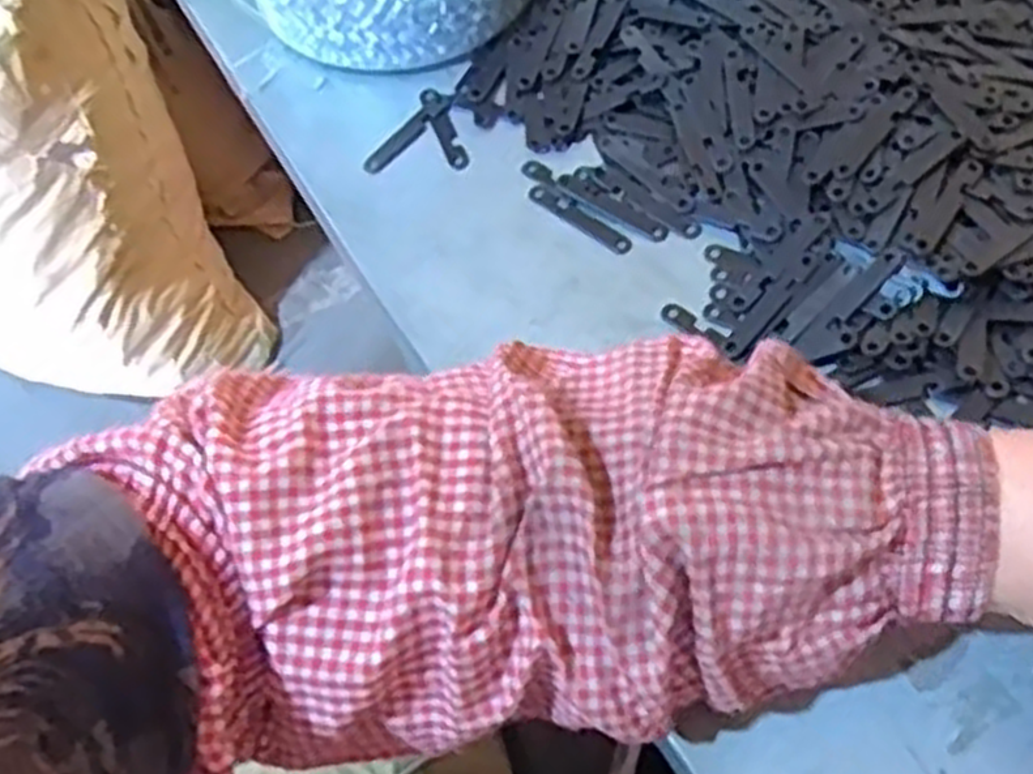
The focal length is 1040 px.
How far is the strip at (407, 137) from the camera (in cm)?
45.9
